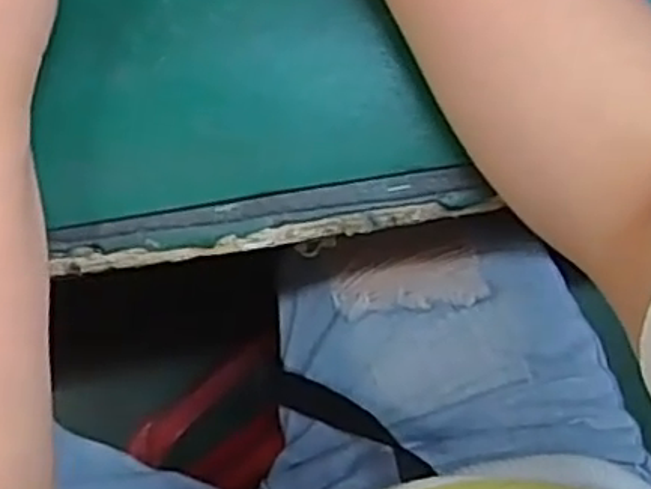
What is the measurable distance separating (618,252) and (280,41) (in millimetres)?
167

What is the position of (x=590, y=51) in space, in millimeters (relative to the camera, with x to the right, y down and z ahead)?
(97, -71, 315)

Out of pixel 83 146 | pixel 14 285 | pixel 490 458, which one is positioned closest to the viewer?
pixel 14 285

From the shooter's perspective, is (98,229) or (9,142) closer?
(9,142)

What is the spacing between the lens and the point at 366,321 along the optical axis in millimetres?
532

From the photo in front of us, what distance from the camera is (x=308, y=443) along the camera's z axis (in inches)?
21.81

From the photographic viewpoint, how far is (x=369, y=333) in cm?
53.1

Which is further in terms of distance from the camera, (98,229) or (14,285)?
(98,229)

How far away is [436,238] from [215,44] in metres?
0.204

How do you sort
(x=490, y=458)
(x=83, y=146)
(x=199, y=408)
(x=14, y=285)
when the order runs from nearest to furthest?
1. (x=14, y=285)
2. (x=83, y=146)
3. (x=490, y=458)
4. (x=199, y=408)

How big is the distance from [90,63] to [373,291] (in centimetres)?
22.8

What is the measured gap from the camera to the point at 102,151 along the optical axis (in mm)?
374

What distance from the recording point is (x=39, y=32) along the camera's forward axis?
0.341 metres

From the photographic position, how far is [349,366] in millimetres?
533

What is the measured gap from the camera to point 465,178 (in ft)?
1.250

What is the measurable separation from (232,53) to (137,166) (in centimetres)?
6.3

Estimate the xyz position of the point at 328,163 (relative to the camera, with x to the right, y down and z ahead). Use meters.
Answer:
(0.002, -0.035, 0.378)

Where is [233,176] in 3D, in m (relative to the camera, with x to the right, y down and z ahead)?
(-0.039, -0.029, 0.378)

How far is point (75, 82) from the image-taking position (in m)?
0.373

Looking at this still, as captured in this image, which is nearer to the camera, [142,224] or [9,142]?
[9,142]

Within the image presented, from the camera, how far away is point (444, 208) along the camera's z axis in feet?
1.272

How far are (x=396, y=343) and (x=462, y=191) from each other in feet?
0.542

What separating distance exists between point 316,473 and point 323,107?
0.782ft
